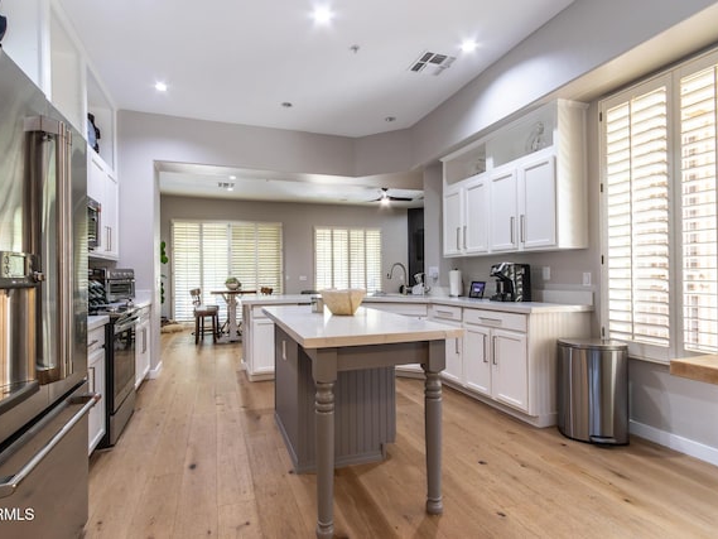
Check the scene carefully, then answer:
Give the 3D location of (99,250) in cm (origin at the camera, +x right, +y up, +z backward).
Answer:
(-228, 17, -324)

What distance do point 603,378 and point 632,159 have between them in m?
1.53

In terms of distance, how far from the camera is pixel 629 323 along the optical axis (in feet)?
9.00

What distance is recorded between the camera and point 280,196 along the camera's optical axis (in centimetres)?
821

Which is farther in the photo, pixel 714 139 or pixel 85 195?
pixel 714 139

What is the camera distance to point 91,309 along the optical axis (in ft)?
9.08

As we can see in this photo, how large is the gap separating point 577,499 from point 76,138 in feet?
9.56

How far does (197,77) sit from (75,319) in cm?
281

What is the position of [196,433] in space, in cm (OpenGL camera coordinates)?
(-121, -121, -277)

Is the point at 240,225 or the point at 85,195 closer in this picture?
the point at 85,195

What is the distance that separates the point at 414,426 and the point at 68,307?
2434mm

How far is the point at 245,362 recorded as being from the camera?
4446 mm

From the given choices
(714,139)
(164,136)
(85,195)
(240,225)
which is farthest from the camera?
(240,225)

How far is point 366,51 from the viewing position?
10.2 ft

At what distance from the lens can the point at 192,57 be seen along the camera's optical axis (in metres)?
3.13

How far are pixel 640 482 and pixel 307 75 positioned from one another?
3807 millimetres

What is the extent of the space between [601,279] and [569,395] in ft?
2.99

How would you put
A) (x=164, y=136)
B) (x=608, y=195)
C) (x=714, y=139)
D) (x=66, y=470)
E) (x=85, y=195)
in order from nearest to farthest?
(x=66, y=470) → (x=85, y=195) → (x=714, y=139) → (x=608, y=195) → (x=164, y=136)

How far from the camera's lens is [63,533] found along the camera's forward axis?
1.36 meters

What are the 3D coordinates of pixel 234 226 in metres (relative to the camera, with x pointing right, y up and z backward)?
(-2.84, 0.97, -8.48)

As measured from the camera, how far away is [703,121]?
2.32 metres

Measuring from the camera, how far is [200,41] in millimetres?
2911

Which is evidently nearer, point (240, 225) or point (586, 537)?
point (586, 537)
